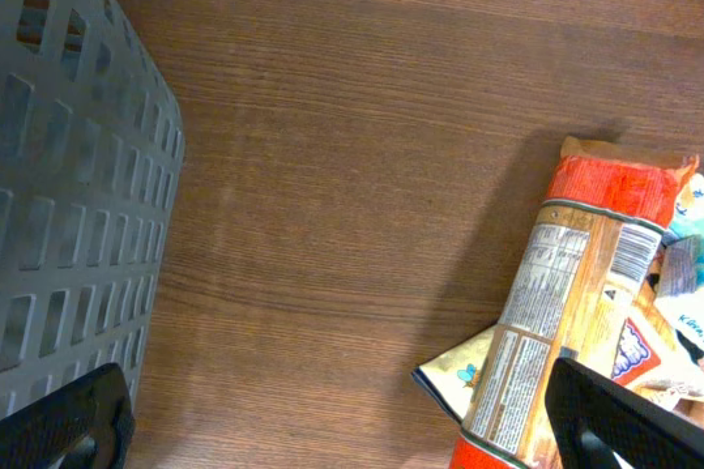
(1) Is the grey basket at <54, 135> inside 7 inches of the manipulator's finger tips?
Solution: yes
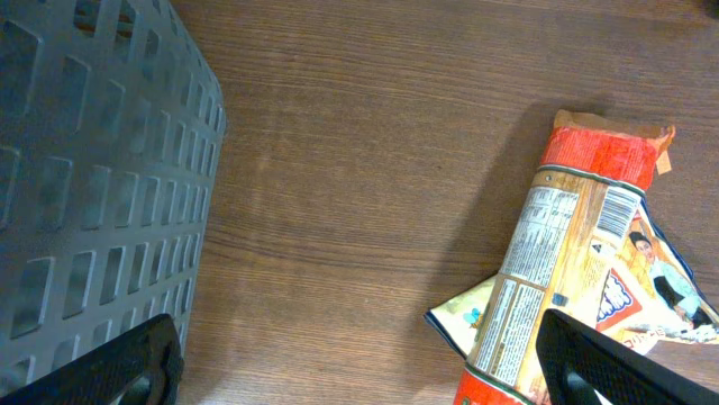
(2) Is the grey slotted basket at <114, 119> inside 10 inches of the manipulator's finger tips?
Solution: yes
